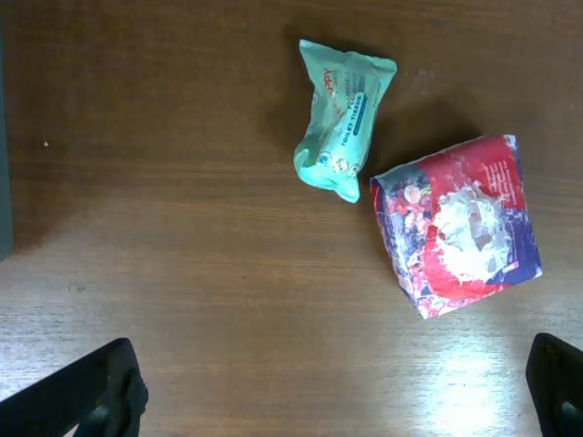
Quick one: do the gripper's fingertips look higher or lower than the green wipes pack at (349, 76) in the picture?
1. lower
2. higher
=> 1
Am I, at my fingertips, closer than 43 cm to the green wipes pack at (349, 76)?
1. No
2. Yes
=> 2
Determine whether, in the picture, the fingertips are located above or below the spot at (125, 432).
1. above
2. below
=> 1
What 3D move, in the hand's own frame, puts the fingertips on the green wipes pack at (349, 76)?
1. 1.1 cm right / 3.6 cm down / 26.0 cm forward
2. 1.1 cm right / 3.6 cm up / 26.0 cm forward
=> 2
